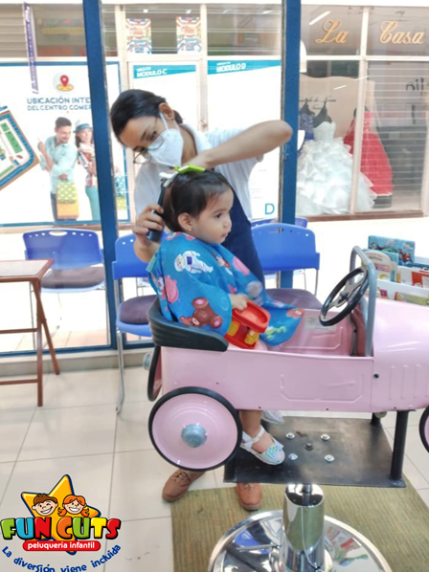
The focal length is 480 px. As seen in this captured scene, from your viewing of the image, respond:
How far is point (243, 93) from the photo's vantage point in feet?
9.61

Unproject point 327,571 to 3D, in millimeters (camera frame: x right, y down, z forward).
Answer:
(372, 936, 1612)

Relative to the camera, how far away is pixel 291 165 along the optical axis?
2912mm

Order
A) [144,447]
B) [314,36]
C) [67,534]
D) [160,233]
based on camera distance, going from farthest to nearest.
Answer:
1. [314,36]
2. [144,447]
3. [67,534]
4. [160,233]

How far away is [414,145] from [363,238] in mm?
878

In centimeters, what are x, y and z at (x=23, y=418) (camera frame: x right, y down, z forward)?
(-102, 70, 258)

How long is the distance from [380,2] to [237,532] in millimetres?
3424

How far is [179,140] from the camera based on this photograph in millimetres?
1421

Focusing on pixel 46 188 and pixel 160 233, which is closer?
pixel 160 233

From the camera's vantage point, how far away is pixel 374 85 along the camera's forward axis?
3575mm

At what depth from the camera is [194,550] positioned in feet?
5.83

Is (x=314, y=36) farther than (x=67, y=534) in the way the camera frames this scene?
Yes

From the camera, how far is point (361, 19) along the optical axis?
347cm

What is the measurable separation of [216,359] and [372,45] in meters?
3.33

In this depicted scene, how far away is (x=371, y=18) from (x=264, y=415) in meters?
3.24

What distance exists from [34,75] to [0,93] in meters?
0.23

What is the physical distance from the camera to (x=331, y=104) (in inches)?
133

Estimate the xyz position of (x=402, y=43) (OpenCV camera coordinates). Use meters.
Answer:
(1.39, -1.80, 3.57)

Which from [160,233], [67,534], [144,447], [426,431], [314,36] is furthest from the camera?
[314,36]

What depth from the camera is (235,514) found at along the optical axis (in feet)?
6.41

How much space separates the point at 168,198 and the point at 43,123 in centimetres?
198

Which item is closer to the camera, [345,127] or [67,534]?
[67,534]

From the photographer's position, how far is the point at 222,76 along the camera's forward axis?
2910mm
